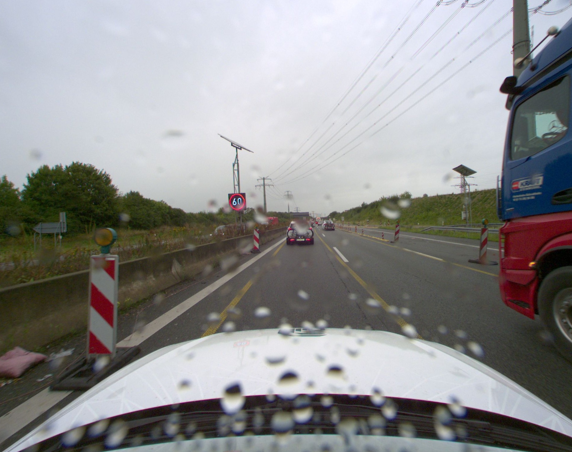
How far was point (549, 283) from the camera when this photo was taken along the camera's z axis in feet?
10.2

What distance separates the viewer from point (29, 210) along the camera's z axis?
40680 millimetres

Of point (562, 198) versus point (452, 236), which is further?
point (452, 236)

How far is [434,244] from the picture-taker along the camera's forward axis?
16.6m

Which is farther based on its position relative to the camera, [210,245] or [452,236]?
[452,236]

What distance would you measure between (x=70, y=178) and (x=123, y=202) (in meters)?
10.5

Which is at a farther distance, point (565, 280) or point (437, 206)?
point (437, 206)

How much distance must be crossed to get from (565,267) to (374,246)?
1381cm

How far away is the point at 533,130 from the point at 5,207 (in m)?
54.0

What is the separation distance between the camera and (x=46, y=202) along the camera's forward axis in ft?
142

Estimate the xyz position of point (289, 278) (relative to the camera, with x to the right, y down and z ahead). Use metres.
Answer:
(0.13, 1.39, 7.84)

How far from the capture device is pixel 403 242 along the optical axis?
1848 centimetres

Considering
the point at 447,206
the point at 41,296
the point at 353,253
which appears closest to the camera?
the point at 41,296

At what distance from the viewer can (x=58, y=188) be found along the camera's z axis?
44.3 meters

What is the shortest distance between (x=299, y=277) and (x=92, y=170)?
5228cm

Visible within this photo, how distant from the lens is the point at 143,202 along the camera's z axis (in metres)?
59.0

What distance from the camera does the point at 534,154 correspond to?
329cm

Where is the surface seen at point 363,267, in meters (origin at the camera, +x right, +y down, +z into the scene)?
(2.51, 1.33, 9.17)

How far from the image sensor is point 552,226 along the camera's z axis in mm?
3045

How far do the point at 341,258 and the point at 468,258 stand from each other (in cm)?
484

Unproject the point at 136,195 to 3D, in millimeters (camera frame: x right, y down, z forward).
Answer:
(-30289, -6102, 59825)

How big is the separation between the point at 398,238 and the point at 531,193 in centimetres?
1971

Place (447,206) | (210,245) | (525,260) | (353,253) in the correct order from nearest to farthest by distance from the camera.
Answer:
(525,260) < (210,245) < (353,253) < (447,206)
